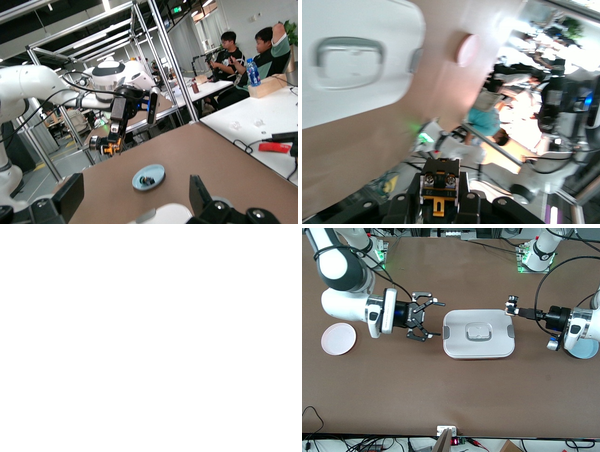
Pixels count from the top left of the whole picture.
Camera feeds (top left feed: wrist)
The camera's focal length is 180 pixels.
Question: Checking: how far is the switch located at (x=147, y=180) from the surface at (x=30, y=88)?
Answer: Just about 65.5 centimetres.

Question: Checking: how far is the surface at (x=123, y=156) from the surface at (x=255, y=168)?
Answer: Just about 88.6 centimetres.

Question: Checking: how far is the surface at (x=265, y=45) from the surface at (x=122, y=138)?
Answer: Just about 243.7 centimetres.

